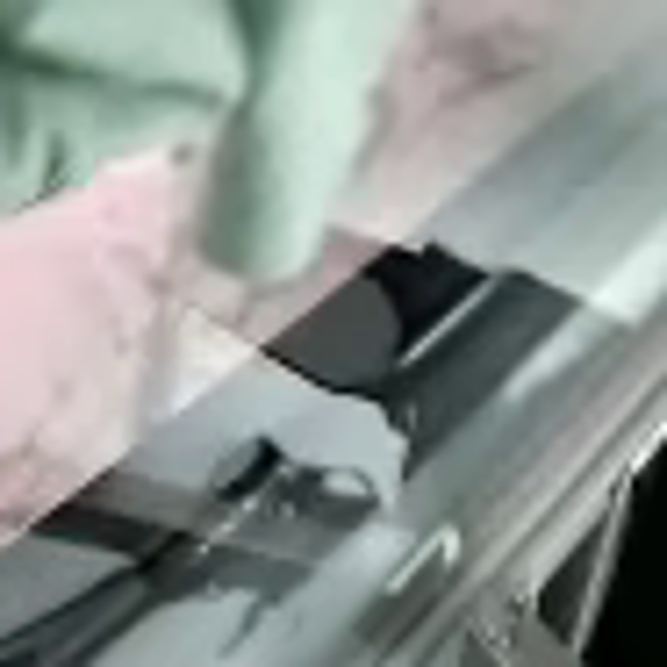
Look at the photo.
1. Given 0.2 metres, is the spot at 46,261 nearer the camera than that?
no
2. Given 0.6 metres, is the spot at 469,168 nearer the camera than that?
yes
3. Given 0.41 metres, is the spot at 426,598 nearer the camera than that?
no
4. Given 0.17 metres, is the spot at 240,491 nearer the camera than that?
no
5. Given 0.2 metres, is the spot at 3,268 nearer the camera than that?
no
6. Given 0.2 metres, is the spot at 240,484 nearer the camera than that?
no
